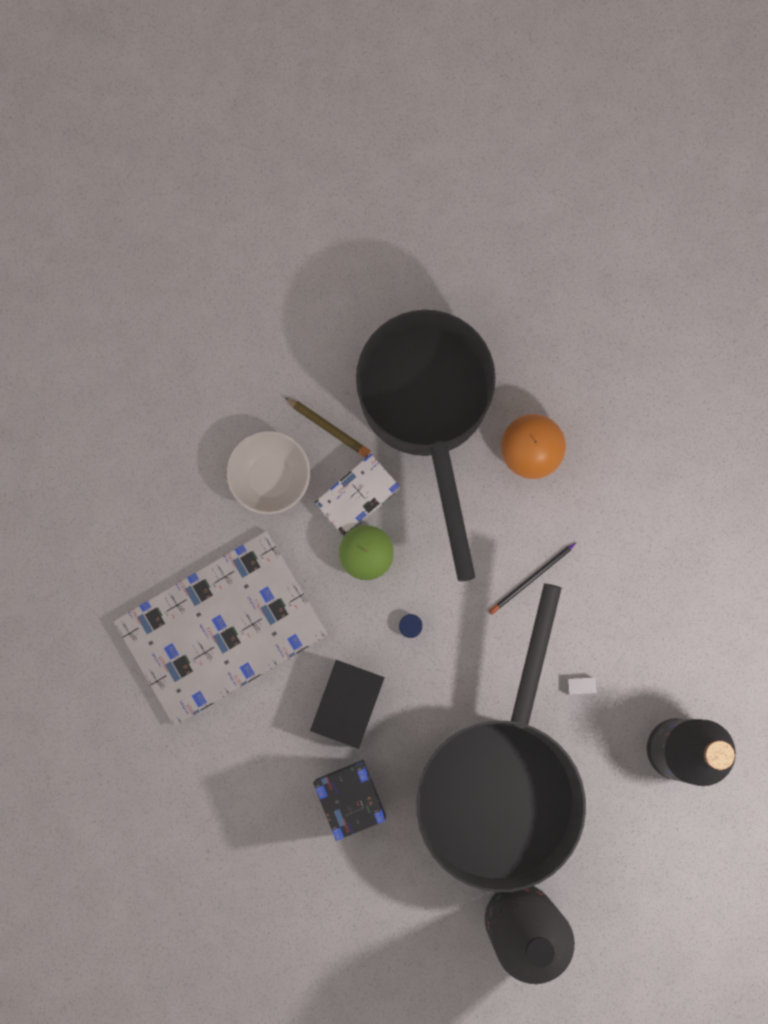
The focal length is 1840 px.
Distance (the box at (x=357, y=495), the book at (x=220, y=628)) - 0.8 feet
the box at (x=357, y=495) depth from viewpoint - 7.5 feet
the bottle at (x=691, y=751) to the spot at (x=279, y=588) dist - 1.8 feet
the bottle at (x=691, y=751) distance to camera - 6.7 feet
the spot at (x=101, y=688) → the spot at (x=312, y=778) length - 0.9 feet
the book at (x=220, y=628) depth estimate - 7.5 feet
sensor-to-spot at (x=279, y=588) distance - 7.5 feet
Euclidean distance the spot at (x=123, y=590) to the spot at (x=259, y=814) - 1.1 feet
